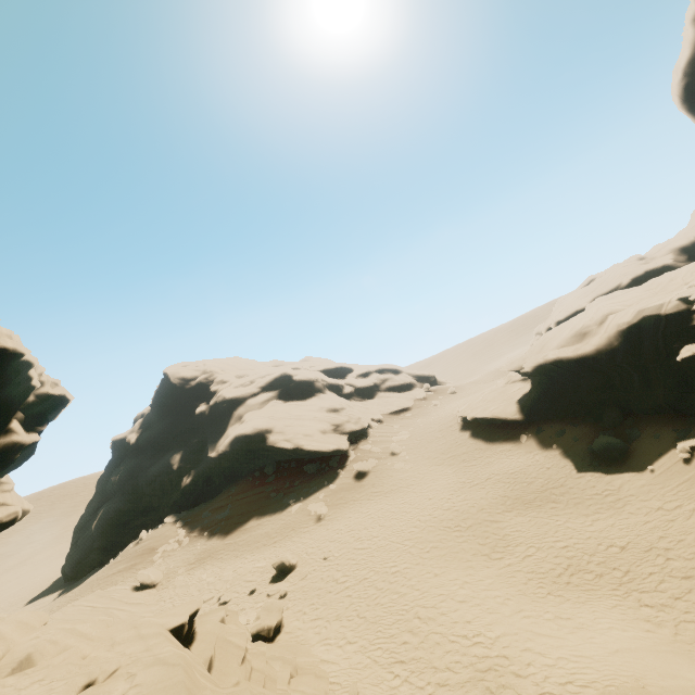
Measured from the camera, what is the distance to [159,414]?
51.0 m

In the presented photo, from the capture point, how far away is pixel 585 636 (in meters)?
10.7

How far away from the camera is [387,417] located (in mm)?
43500

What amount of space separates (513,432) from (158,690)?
2638cm

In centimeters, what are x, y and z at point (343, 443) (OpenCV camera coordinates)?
(-38, 951, 3438)

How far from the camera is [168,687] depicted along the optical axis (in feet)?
20.2

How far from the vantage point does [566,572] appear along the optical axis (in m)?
13.7

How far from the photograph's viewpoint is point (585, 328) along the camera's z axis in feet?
76.5

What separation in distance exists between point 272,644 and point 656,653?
13121 millimetres

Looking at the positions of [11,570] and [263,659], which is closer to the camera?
[263,659]

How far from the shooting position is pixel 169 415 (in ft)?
162

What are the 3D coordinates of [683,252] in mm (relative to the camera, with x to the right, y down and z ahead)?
(32431, -9169, 33531)

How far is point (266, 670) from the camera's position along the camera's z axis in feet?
32.2

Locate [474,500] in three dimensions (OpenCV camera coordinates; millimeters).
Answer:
(7594, 9159, 20859)

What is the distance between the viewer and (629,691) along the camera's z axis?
8.22 metres

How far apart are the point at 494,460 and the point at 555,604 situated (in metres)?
13.0

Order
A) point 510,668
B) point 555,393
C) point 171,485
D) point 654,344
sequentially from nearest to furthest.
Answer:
point 510,668, point 654,344, point 555,393, point 171,485

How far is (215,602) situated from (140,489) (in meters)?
28.4

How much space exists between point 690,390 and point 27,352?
27.4 metres

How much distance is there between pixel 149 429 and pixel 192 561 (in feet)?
93.8

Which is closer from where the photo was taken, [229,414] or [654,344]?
[654,344]

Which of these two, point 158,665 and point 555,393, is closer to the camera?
point 158,665

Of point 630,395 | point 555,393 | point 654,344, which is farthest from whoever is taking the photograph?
point 555,393
